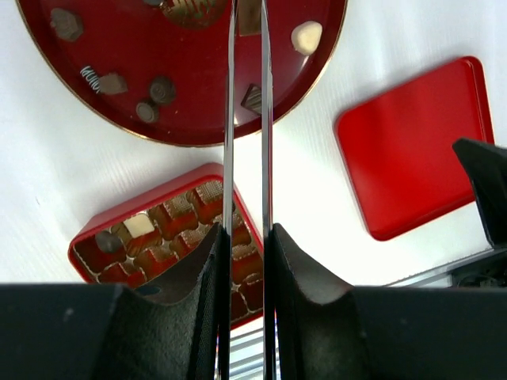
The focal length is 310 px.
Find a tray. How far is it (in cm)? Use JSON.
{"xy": [409, 180], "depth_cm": 39.8}
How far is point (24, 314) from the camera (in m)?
0.032
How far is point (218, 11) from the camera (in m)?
0.308
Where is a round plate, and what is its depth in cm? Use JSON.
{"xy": [135, 39], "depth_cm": 30.8}
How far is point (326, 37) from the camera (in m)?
0.320
